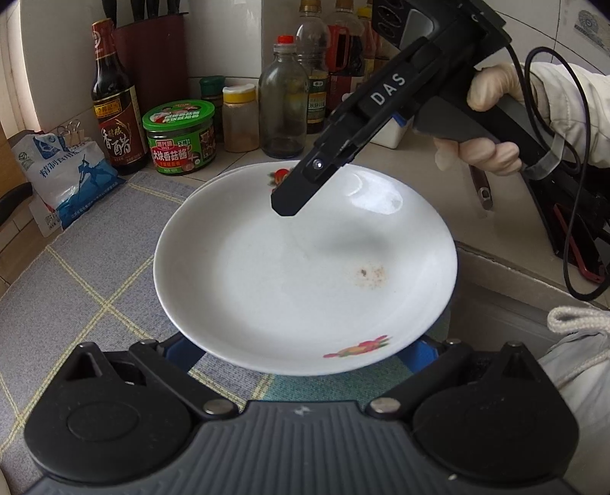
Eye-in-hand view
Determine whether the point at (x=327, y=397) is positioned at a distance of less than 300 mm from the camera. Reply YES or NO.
YES.
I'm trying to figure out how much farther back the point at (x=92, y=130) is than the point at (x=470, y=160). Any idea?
156 mm.
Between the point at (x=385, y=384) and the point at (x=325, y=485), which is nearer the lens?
The point at (x=325, y=485).
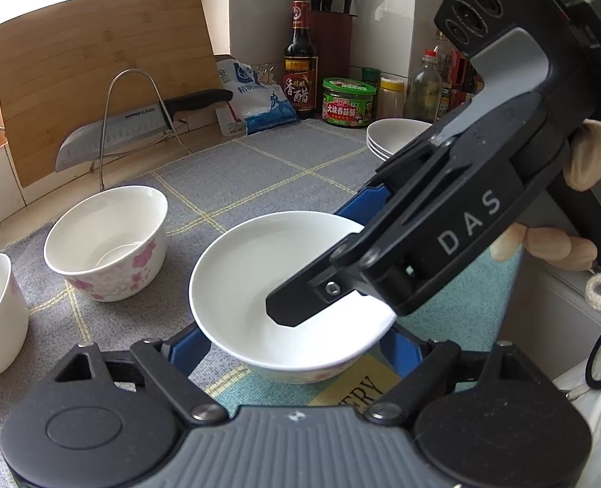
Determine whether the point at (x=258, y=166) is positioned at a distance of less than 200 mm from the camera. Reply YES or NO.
NO.
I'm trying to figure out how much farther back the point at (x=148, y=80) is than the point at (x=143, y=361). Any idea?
277 mm.
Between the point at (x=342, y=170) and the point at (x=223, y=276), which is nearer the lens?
The point at (x=223, y=276).
